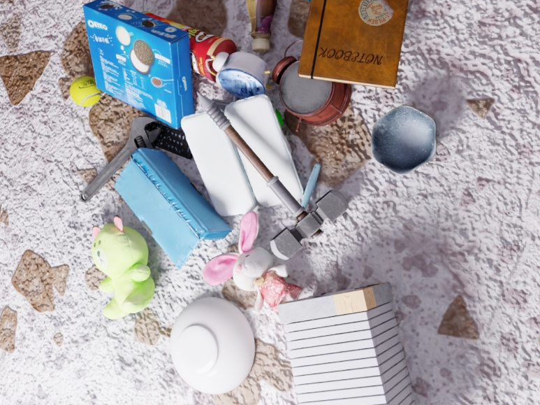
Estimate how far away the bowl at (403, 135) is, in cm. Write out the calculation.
Edges: (403, 105), (403, 173)
True size across the view ~ 11.0 cm
Size in pixels = 173 - 105 = 68 px
Focal length ~ 640 px
Distance = focal length * true size / size in pixels = 640 * 11.0 / 68 = 103.5 cm
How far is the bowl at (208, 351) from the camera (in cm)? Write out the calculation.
Edges: (212, 297), (212, 394)
True size across the view ~ 17.9 cm
Size in pixels = 394 - 297 = 97 px
Distance = focal length * true size / size in pixels = 640 * 17.9 / 97 = 118.1 cm
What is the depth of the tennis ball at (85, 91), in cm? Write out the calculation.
Edges: (76, 78), (92, 105)
True size across the view ~ 6.8 cm
Size in pixels = sqrt((92 - 76)**2 + (105 - 78)**2) = 31 px
Distance = focal length * true size / size in pixels = 640 * 6.8 / 31 = 140.4 cm
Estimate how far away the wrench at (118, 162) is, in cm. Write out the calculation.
Edges: (147, 116), (86, 201)
True size across the view ~ 21.7 cm
Size in pixels = sqrt((147 - 86)**2 + (201 - 116)**2) = 105 px
Distance = focal length * true size / size in pixels = 640 * 21.7 / 105 = 132.3 cm
